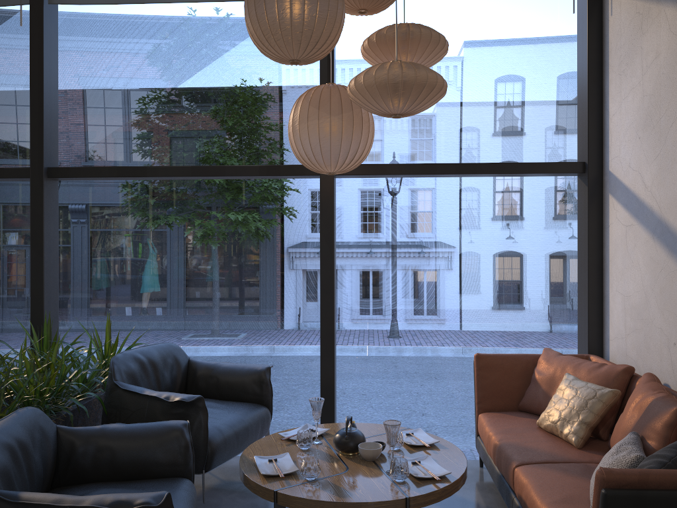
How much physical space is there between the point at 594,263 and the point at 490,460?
1.52m

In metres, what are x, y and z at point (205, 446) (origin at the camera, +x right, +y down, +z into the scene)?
(-0.71, 1.03, 3.12)

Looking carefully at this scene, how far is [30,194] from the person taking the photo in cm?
417

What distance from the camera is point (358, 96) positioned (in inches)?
106

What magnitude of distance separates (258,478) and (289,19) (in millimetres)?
1997

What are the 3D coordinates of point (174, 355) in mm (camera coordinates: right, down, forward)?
(-1100, 682, 3941)

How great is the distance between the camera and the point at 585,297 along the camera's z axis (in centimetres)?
401

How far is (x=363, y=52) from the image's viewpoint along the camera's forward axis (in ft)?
10.2

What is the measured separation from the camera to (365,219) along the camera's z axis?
4.24 m

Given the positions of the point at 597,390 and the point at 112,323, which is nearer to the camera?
the point at 597,390

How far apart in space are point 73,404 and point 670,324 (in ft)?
10.8

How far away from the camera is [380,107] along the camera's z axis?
2.68 metres

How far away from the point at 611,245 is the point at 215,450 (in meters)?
2.77

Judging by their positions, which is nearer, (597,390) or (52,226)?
(597,390)

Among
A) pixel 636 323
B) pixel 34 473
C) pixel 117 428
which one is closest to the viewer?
pixel 34 473

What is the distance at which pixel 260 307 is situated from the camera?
169 inches

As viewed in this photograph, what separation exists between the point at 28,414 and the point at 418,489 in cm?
171

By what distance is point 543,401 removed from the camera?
11.7ft

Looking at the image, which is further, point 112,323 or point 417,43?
point 112,323

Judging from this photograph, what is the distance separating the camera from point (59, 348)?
436cm

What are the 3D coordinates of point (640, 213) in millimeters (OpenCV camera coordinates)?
(1756, -232, 3405)

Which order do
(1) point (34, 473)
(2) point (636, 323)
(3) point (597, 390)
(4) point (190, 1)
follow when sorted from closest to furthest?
(1) point (34, 473) → (3) point (597, 390) → (2) point (636, 323) → (4) point (190, 1)

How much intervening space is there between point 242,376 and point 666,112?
9.68 feet
